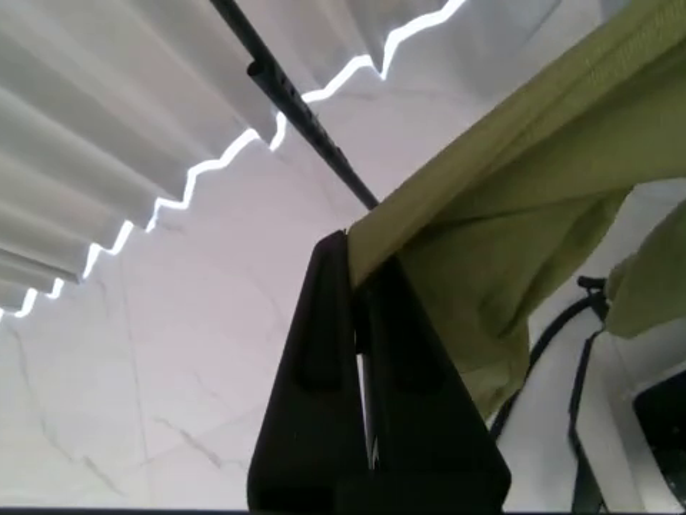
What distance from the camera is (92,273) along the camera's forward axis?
1.609m

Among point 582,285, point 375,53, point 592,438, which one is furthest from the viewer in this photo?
point 375,53

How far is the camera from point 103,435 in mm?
1359

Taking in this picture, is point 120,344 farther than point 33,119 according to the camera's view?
Yes

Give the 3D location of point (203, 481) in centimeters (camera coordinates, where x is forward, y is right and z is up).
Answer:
(118.8, -36.9, -59.3)

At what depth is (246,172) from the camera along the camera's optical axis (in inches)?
58.76

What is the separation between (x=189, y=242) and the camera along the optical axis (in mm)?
1485

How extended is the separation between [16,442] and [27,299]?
521mm

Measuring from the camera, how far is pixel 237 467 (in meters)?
1.155

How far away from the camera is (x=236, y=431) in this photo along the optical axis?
120.3 centimetres

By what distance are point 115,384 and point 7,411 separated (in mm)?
517

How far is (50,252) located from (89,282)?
0.539ft

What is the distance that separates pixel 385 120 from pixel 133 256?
0.961 meters

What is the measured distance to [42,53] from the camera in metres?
1.051

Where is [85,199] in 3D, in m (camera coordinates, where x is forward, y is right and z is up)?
(1.419, -0.827, 0.186)

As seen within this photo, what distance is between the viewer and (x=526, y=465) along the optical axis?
936 millimetres

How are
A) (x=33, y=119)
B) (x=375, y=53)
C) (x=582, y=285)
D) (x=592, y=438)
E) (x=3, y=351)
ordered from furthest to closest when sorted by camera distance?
(x=3, y=351)
(x=375, y=53)
(x=33, y=119)
(x=582, y=285)
(x=592, y=438)

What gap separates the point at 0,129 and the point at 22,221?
36.6 centimetres

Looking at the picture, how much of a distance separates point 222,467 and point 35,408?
81.2 centimetres

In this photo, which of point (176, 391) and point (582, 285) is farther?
point (176, 391)

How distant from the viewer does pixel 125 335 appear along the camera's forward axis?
1459 mm

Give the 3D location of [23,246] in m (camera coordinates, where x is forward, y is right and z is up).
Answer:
(1.462, -1.070, 0.036)

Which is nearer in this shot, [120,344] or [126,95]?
[126,95]
